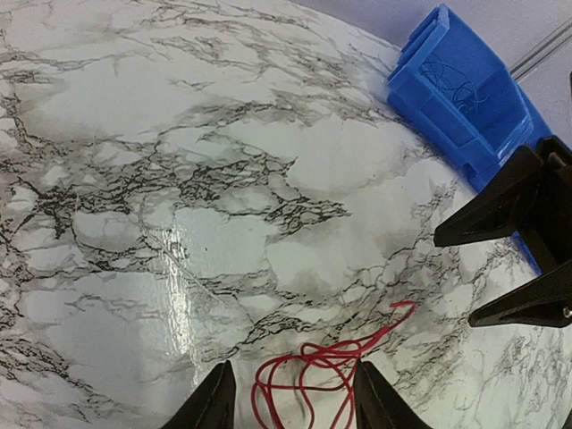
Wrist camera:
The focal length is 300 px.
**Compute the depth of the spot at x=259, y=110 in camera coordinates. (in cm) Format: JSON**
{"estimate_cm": 22.5}

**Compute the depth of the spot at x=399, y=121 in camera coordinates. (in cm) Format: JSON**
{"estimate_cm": 31.8}

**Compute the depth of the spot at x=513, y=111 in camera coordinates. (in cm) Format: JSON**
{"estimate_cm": 28.4}

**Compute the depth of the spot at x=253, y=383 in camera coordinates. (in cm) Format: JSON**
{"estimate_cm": 14.5}

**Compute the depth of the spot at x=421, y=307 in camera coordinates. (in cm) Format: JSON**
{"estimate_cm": 22.0}

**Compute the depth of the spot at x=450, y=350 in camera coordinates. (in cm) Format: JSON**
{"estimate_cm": 21.8}

